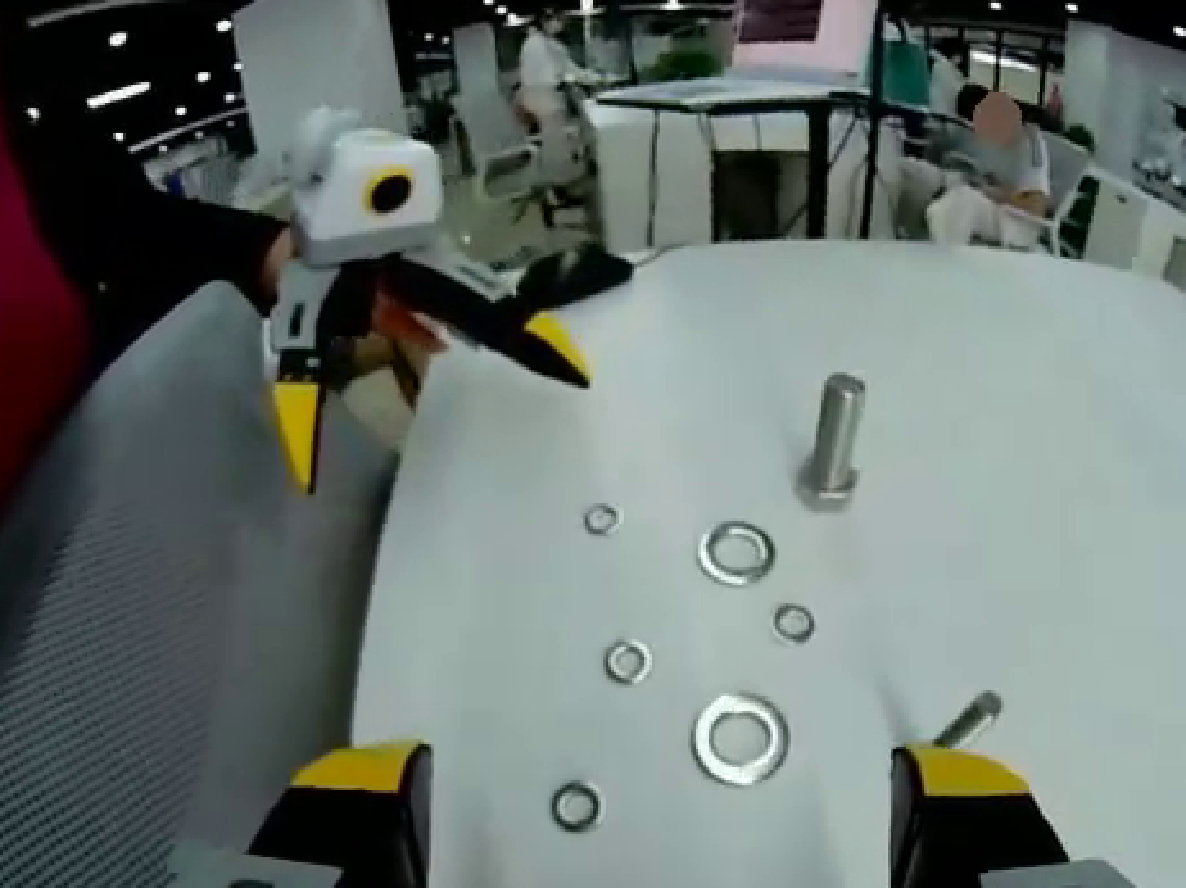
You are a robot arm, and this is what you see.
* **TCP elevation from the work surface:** 6 cm
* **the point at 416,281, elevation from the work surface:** 10 cm
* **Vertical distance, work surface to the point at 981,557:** 0 cm
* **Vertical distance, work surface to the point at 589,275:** 2 cm
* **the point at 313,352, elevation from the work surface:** 11 cm
